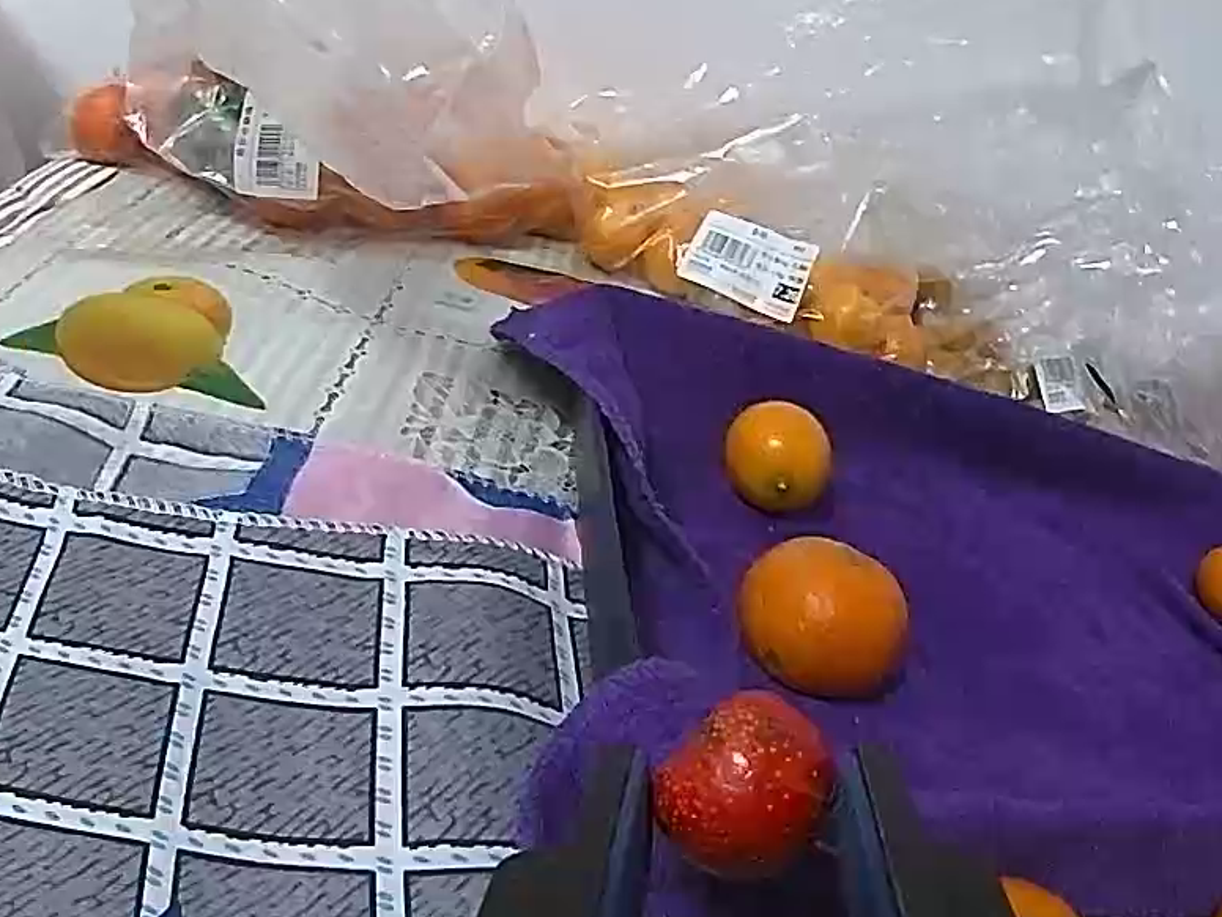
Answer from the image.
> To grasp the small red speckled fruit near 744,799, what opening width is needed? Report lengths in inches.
0.9
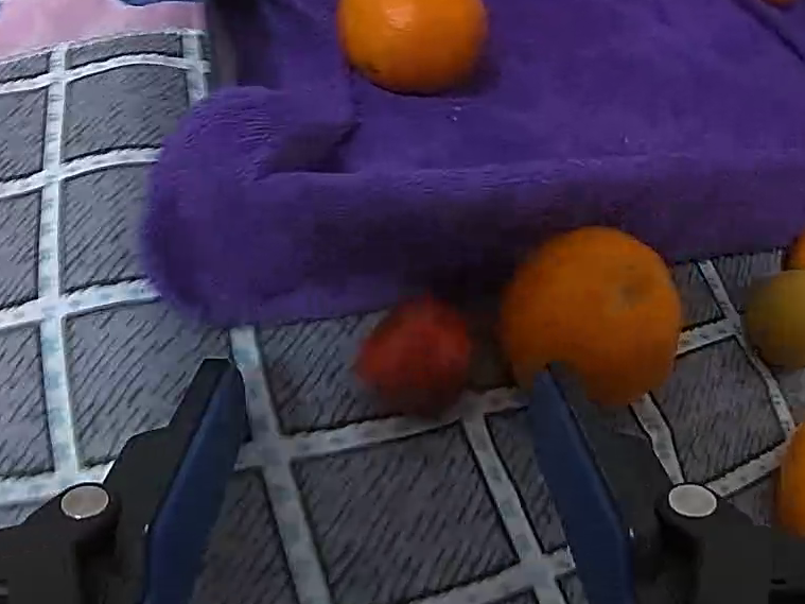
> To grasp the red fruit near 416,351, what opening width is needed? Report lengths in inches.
1.0
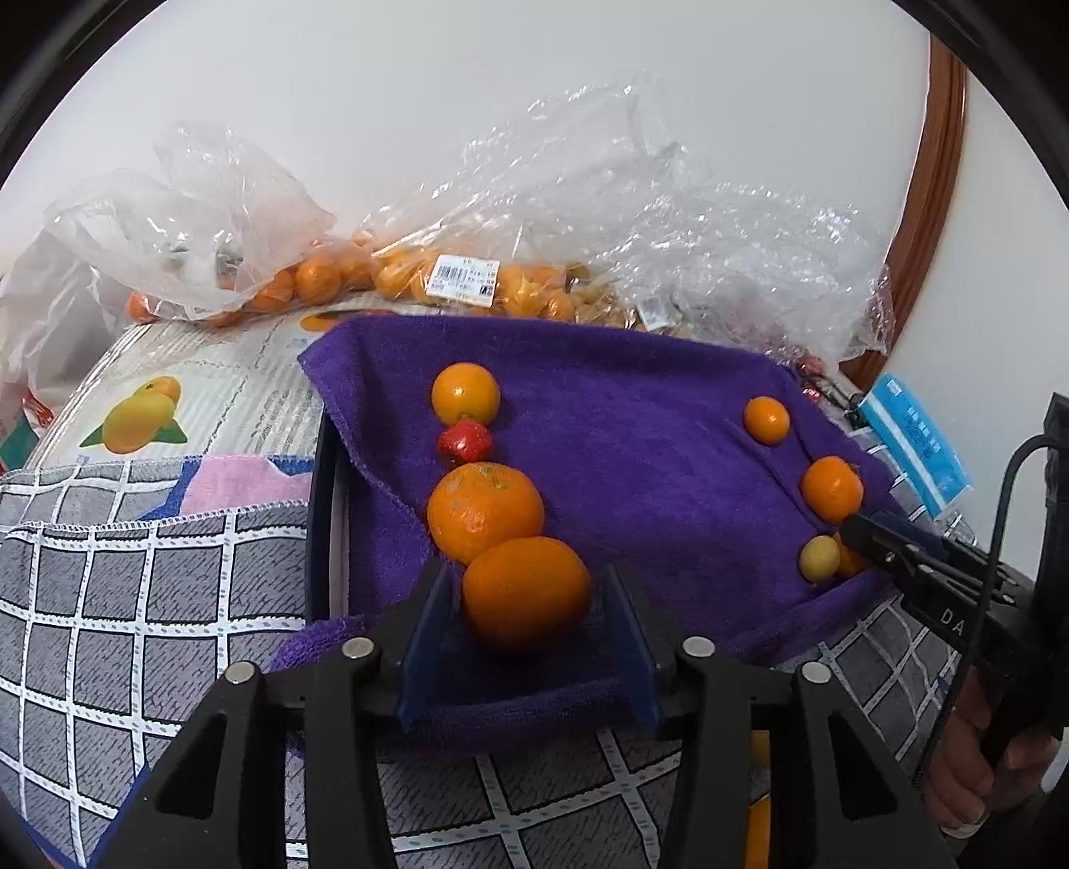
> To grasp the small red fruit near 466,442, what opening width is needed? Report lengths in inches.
0.8
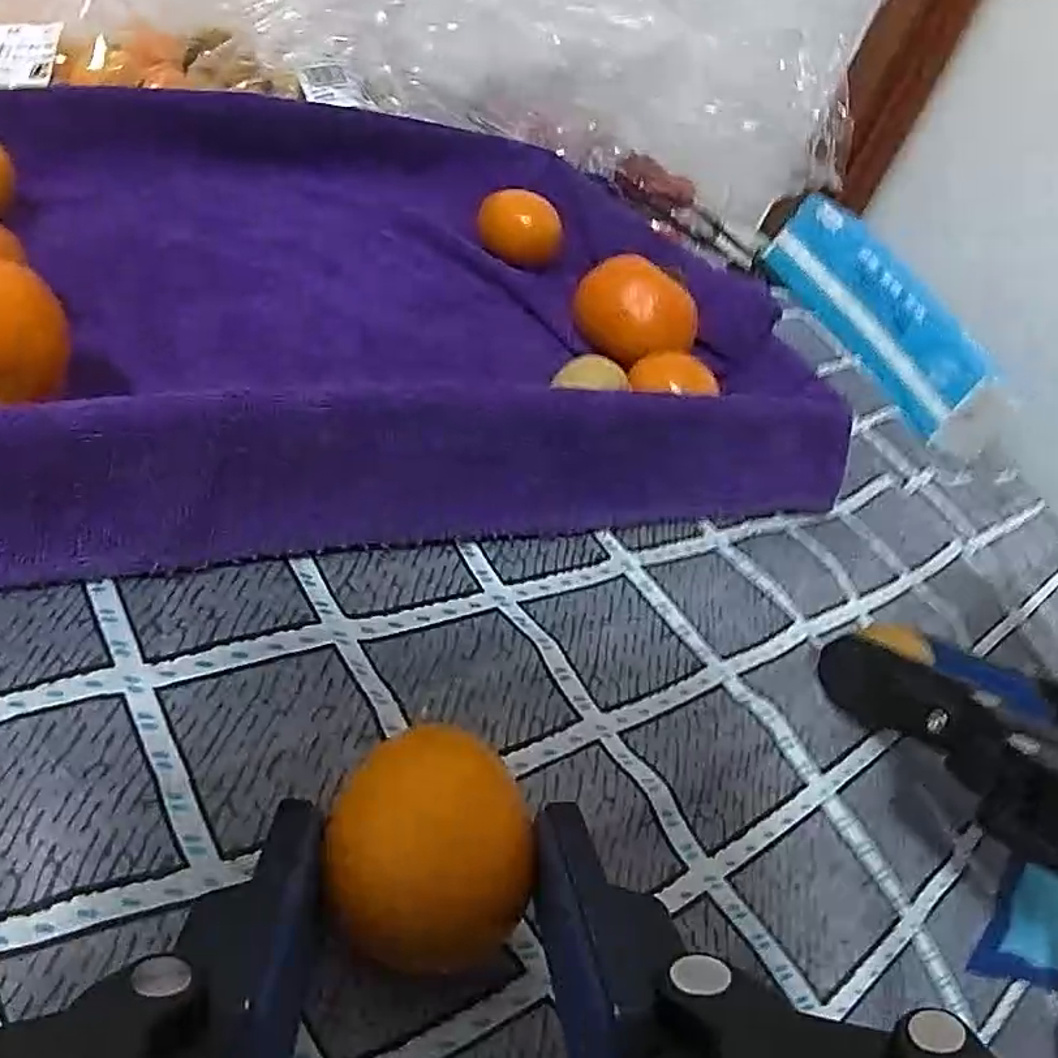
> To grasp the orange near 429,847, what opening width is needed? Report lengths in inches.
1.2
